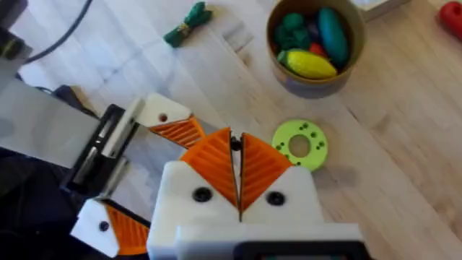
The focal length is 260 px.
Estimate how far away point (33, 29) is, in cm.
52.5
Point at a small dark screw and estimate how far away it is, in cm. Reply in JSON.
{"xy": [203, 192], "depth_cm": 13.9}
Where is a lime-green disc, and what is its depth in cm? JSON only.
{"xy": [297, 126], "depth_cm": 43.1}
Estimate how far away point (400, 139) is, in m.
0.43
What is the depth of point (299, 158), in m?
0.42
